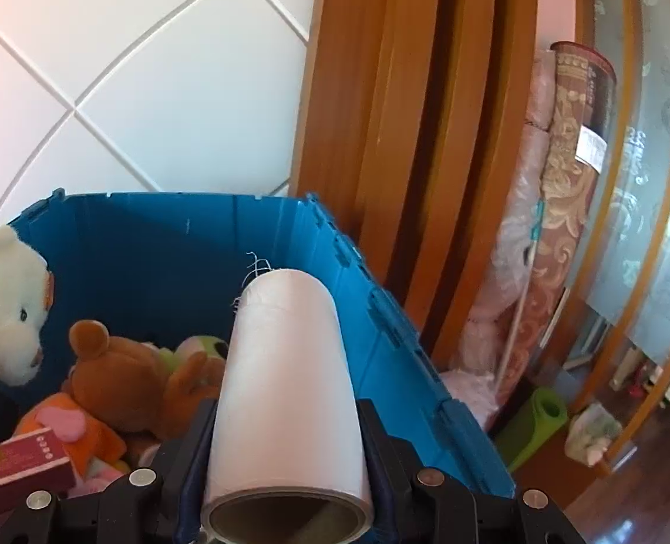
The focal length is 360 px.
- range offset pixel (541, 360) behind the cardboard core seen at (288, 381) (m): 1.003
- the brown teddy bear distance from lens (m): 0.286
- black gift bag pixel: No black gift bag in this image.
